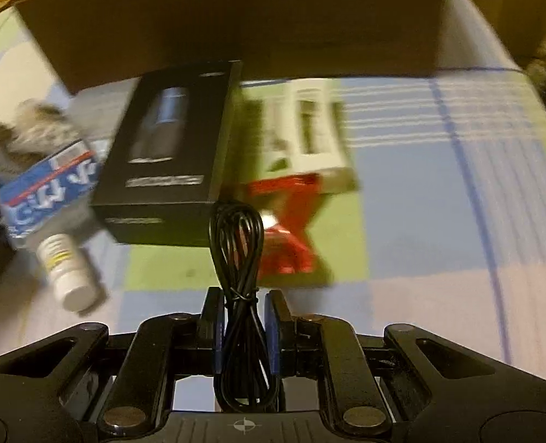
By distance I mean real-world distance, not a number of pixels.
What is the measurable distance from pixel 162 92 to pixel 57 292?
152 millimetres

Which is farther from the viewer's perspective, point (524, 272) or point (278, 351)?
point (524, 272)

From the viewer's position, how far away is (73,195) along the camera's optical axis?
24.8cm

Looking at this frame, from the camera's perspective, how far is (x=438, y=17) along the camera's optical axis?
24.6cm

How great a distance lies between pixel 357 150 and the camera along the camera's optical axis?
27.2cm

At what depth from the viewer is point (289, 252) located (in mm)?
210

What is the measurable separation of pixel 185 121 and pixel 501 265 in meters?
0.213

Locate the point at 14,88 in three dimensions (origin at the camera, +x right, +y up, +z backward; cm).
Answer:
(-30.1, 15.4, -39.0)

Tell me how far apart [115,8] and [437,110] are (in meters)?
0.253

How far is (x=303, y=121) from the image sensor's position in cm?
25.9

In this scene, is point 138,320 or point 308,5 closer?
point 138,320

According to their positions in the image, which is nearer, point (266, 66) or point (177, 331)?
point (177, 331)

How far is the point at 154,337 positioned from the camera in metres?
0.083

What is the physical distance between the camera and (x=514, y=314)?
197 mm

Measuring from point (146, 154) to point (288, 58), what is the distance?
138mm

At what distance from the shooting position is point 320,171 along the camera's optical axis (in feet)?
0.776

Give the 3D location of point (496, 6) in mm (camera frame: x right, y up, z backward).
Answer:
(484, 445, -684)

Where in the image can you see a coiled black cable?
[239,261]
